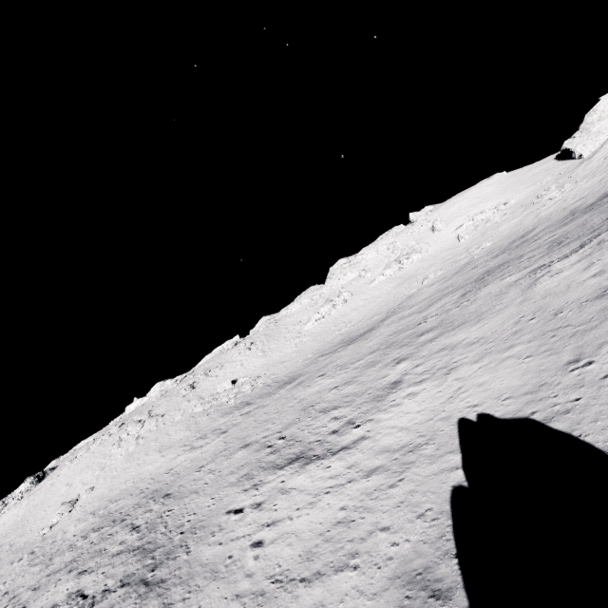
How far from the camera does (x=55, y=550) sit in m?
25.2

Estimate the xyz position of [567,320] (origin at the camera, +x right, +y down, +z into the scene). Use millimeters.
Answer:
(12567, 793, 14492)

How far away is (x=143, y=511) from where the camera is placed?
22141mm

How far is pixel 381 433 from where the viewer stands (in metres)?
15.9

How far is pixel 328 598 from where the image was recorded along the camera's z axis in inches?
358

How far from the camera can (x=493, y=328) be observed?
1861cm

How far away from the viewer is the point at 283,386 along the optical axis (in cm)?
3631

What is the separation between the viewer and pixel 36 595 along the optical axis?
18562mm

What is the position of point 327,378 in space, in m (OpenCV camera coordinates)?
(2.20, 7.04, 28.70)

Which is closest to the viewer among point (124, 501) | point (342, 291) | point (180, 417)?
point (124, 501)

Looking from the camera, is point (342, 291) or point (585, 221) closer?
point (585, 221)

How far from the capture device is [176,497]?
2147cm

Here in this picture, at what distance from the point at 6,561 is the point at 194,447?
19467 millimetres

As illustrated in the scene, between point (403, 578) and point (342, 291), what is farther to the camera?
point (342, 291)

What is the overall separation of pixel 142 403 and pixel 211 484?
50841 mm

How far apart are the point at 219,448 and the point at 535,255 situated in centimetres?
3149

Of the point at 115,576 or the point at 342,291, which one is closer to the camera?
the point at 115,576

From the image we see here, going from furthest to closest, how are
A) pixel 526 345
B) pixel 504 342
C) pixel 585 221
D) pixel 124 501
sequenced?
pixel 124 501 > pixel 585 221 > pixel 504 342 > pixel 526 345

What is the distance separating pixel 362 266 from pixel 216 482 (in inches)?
2334

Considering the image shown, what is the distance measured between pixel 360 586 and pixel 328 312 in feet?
162

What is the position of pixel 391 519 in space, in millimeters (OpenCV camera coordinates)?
(3053, 7476, 10562)

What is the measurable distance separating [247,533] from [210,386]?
37.4 meters

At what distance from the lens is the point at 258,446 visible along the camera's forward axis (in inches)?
877
